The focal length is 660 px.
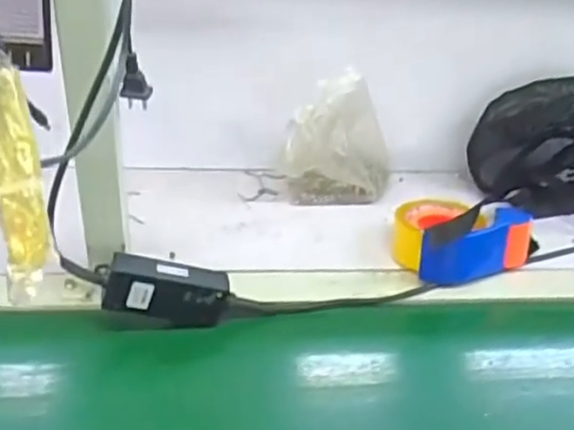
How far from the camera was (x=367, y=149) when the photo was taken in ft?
2.820

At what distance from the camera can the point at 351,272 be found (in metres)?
0.765

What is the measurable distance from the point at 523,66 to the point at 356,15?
277 millimetres

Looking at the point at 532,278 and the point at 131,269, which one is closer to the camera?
the point at 131,269

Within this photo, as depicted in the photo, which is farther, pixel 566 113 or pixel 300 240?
pixel 566 113

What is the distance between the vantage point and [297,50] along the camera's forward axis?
1107 mm

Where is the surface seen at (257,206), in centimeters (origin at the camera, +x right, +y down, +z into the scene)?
(-3.8, -1.1, 86.7)

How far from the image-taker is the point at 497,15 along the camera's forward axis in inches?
36.91

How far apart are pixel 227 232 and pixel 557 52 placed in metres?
1.085

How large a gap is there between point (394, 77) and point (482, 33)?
0.161 m

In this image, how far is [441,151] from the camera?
3.390ft

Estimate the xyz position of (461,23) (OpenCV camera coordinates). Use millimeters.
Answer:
(257, -282, 967)

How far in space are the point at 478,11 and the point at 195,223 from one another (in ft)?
1.679

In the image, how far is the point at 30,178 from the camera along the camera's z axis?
208 mm

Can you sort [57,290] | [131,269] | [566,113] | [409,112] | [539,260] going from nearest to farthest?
[131,269]
[57,290]
[539,260]
[566,113]
[409,112]

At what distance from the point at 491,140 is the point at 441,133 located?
0.347 feet

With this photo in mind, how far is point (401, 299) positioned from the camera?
2.372 ft

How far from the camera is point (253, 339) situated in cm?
96.2

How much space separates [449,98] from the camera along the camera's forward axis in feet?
3.288

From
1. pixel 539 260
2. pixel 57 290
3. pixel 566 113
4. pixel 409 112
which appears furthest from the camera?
pixel 409 112

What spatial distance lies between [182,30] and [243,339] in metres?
0.526

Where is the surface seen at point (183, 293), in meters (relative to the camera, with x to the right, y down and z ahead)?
(-0.100, 0.076, 0.647)

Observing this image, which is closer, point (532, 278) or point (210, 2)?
point (532, 278)
